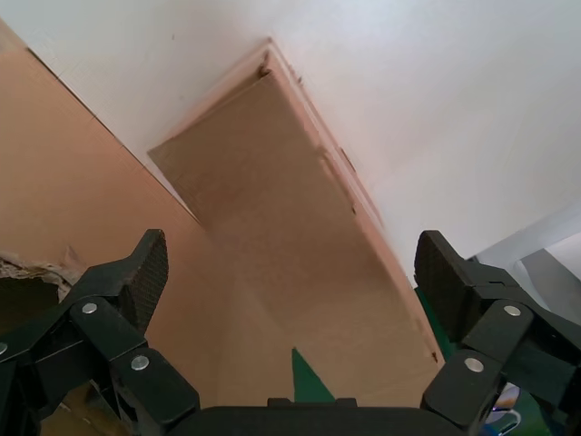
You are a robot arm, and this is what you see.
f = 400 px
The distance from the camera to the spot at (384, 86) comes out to 361 mm.
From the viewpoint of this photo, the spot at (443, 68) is 355 mm away.
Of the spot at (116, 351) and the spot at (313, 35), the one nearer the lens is the spot at (116, 351).
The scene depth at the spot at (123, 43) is 330 mm.
